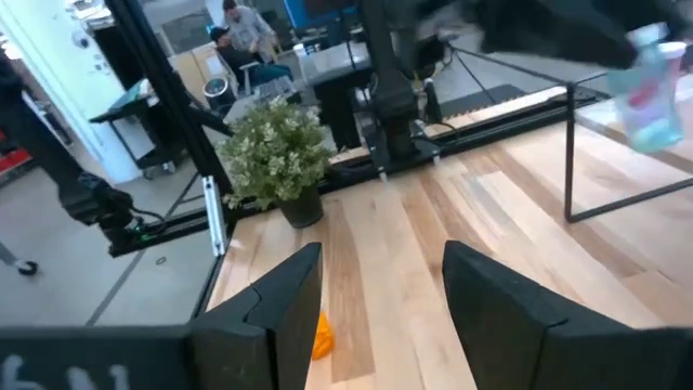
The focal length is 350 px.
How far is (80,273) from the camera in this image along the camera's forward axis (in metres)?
2.675

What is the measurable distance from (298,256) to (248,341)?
0.146 ft

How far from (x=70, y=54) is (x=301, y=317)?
464.8 cm

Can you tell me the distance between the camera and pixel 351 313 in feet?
1.388

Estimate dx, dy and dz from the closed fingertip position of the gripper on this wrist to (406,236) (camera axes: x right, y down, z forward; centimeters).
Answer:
(7.3, 4.1, 40.8)

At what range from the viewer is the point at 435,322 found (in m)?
0.378

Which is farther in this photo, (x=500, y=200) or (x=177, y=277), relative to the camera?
(x=177, y=277)

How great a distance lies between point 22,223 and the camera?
4.128 metres

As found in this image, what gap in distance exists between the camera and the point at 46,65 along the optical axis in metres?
3.418

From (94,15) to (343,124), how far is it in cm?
387.8

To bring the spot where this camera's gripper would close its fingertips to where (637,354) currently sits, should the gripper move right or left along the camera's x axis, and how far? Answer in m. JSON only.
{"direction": "right", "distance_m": 0.024}

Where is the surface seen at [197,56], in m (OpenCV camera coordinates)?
(-1.668, -1.529, 3.808)

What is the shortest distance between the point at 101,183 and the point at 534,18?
781 mm

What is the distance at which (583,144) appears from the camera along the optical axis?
1.915 feet

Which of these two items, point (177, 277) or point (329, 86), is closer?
point (177, 277)

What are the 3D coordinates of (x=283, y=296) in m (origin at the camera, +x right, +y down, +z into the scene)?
(-0.013, 0.020, 0.069)

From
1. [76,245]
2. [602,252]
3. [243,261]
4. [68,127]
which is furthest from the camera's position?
[68,127]

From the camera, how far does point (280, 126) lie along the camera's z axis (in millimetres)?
511

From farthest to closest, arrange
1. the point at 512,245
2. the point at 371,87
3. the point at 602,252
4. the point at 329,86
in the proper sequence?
the point at 329,86 → the point at 371,87 → the point at 512,245 → the point at 602,252

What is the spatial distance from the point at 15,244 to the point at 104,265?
1877 millimetres

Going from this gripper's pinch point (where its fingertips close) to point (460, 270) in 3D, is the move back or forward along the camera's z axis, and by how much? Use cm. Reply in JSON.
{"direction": "back", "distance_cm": 2.0}

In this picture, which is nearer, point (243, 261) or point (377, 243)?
point (377, 243)

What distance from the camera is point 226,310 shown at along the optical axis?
6.4cm

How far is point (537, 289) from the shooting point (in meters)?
0.072

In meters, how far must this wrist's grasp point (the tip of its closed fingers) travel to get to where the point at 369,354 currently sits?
0.299

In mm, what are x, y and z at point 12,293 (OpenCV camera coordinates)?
(-2641, 756, 2712)

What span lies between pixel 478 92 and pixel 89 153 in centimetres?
428.8
